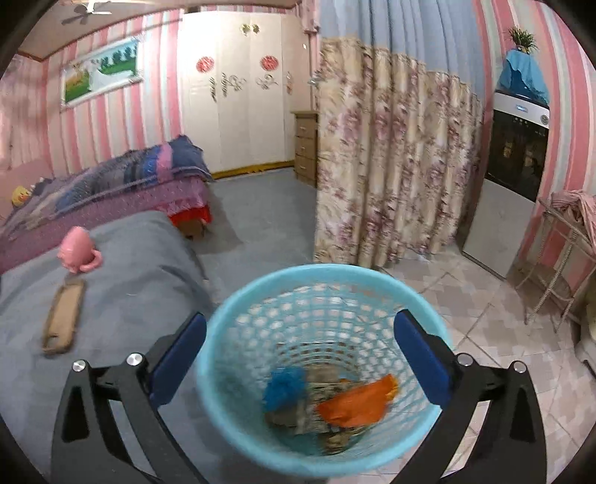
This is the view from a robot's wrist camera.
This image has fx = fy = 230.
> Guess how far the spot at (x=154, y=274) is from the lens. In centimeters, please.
It's roughly 28.4 cm from the lens.
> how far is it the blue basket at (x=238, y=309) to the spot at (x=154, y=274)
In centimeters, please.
Close to 14.9 cm.
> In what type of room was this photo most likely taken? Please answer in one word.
Bedroom
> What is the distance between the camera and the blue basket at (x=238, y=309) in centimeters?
It's 24.6 cm away.
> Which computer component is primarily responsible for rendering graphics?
The graphics processing unit
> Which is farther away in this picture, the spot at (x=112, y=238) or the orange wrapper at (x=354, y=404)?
The spot at (x=112, y=238) is deeper.
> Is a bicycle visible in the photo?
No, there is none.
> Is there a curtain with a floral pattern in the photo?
Yes, there is.
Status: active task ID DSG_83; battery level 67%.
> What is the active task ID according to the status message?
The active task ID is DSG_83.
